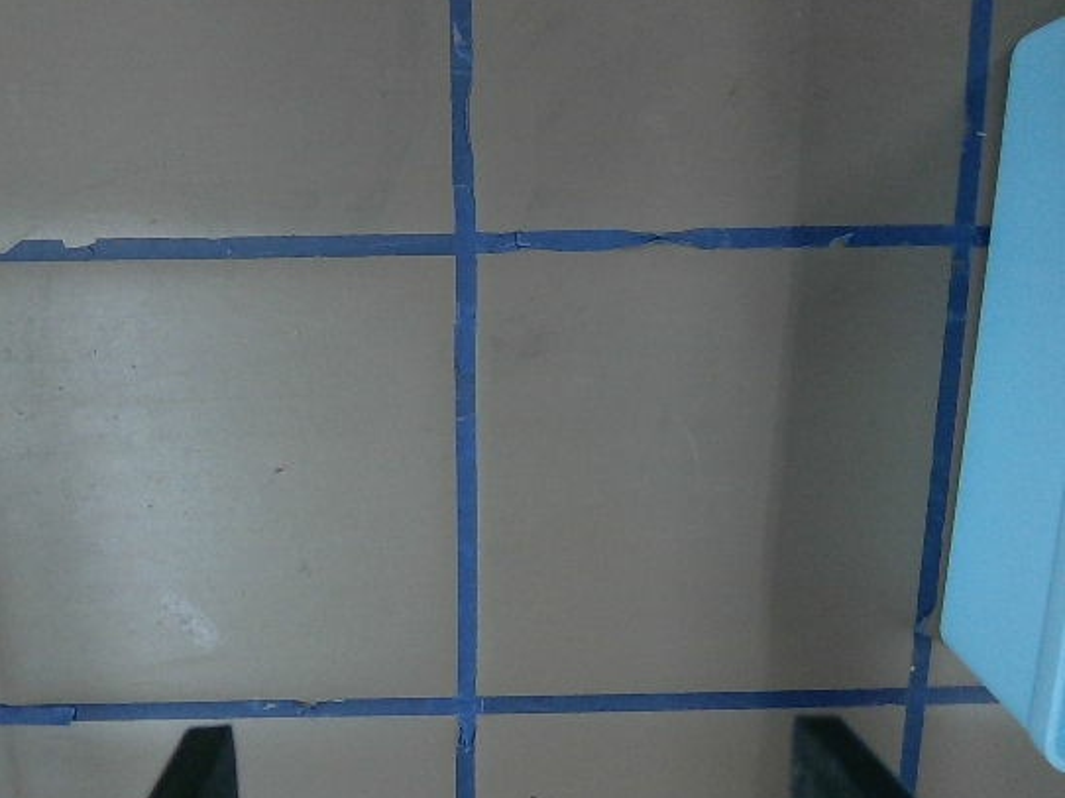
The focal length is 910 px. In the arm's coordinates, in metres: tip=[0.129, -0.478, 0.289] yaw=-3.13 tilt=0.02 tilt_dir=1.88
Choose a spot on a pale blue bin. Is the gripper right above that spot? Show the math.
Pale blue bin: at (1007, 578)
Where the gripper would land: (461, 450)
Offset right in the picture ≈ 0.247 m
Offset up in the picture ≈ -0.058 m
Picture right, in the arm's axes = (cos(yaw), sin(yaw)) = (cos(-3.13), sin(-3.13)) = (-1.000, -0.012)
Picture up, in the arm's axes = (-sin(yaw), cos(yaw)) = (0.012, -1.000)
Move = offset right × picture right + offset up × picture up = 0.247 × (-1.000, -0.012) + (-0.058) × (0.012, -1.000) = (-0.248, 0.055) m
New position = tip + move = (0.129, -0.478) + (-0.248, 0.055) = (-0.119, -0.423) m
Distance to move = √((-0.248)² + 0.055²) = 0.254 m
Lined up (within 0.02 m)? 0.254 ≥ 0.02, so no
